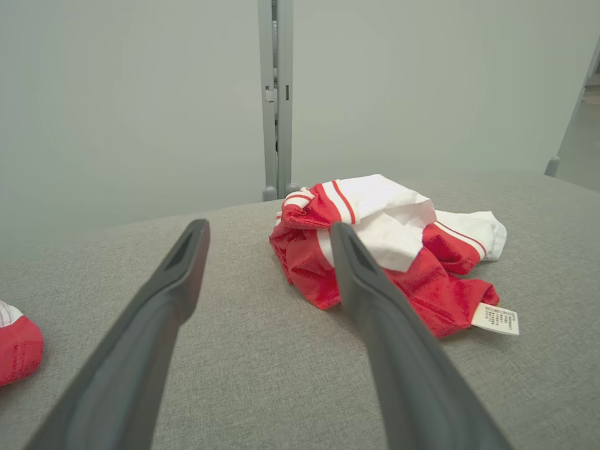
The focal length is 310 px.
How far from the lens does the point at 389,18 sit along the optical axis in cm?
73.4

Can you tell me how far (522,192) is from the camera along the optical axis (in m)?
0.522

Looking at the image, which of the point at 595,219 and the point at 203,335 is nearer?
the point at 203,335

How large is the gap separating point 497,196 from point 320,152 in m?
0.446

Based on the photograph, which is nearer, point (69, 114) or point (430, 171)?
point (69, 114)

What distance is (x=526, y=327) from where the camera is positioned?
0.900 ft

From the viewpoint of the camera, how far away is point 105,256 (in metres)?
0.335

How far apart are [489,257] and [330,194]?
7.43 inches

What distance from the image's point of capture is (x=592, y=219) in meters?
0.447

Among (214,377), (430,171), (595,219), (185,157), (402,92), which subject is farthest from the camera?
(430,171)

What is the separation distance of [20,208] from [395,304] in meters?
0.866

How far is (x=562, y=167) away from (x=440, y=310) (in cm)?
127.7

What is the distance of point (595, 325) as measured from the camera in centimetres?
28.2

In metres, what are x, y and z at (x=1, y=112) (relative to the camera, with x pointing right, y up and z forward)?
(-0.608, 0.230, 0.529)

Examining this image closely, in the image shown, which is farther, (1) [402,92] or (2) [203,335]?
(1) [402,92]

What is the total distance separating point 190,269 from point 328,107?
781mm

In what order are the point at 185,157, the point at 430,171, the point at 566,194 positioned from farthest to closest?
1. the point at 430,171
2. the point at 185,157
3. the point at 566,194

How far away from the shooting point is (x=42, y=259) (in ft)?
1.090

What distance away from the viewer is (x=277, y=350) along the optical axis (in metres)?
0.239

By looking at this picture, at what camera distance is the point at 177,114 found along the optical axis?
0.665 m

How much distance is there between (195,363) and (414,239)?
19.4 cm

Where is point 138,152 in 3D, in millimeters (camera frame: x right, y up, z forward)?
(-377, 171, 669)

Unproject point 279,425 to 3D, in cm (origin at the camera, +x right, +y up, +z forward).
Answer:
(-1.3, -12.7, 19.5)
